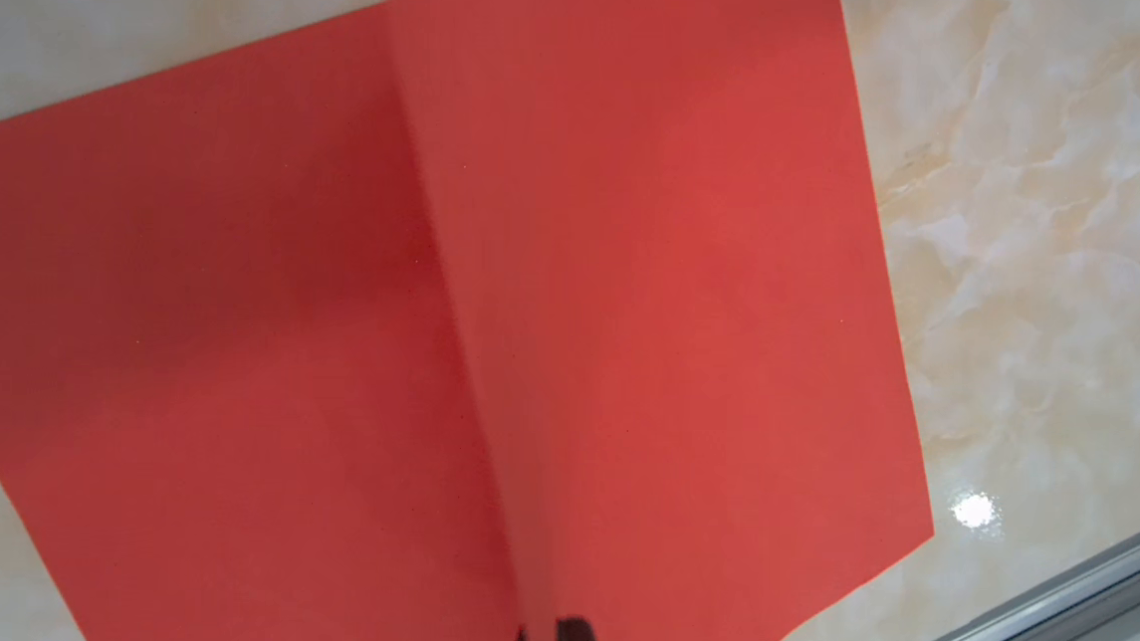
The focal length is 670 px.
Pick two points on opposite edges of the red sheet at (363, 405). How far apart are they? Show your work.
True size: about 23.0 cm
Opposite edges: (55, 578), (859, 129)
Apparent size = sqrt((859 - 55)^2 + (578 - 129)^2) = 921 px
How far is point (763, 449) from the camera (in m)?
0.195
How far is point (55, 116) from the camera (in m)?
0.143
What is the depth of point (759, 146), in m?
0.177
